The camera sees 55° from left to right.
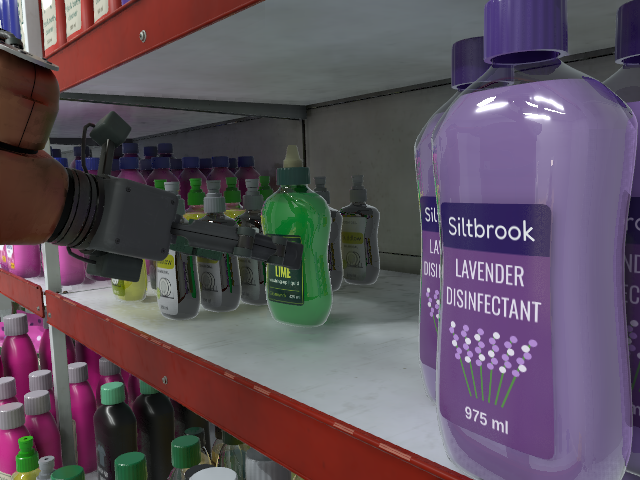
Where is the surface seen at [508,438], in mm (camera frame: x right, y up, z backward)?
(93, -98, -300)

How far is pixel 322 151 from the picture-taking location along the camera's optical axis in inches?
46.23

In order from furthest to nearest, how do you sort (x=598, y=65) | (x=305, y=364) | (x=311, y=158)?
(x=311, y=158), (x=598, y=65), (x=305, y=364)

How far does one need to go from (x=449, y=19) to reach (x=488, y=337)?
1.198 ft

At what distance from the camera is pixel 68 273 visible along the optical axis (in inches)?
39.81

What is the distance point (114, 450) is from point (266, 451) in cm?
54.0

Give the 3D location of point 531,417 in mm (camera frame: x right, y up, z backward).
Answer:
(100, -84, -289)

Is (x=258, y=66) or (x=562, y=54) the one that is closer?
(x=562, y=54)

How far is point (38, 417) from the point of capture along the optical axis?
919mm

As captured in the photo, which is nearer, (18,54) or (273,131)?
(18,54)

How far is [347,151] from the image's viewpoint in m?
1.117

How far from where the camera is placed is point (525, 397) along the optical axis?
29.1 cm

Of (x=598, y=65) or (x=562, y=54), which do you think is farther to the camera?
(x=598, y=65)

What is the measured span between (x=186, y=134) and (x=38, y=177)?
1202 mm

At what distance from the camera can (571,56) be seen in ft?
2.518

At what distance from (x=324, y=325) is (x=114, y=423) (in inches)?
16.34

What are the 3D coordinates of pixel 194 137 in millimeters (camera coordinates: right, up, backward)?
(-326, 266, -1581)

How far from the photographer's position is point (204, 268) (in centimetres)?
77.2

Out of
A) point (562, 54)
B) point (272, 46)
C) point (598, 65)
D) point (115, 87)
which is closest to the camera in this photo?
point (562, 54)

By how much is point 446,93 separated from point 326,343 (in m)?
0.492

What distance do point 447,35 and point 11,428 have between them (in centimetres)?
78.2

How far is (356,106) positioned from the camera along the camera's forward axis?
1087mm

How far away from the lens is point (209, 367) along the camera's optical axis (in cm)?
51.0
